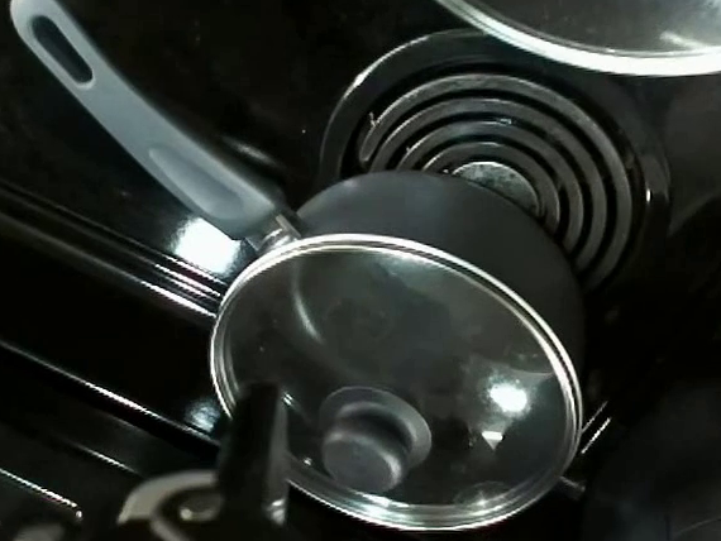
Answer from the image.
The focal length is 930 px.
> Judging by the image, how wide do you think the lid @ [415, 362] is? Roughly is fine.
8 inches
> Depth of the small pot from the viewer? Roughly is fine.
17 inches
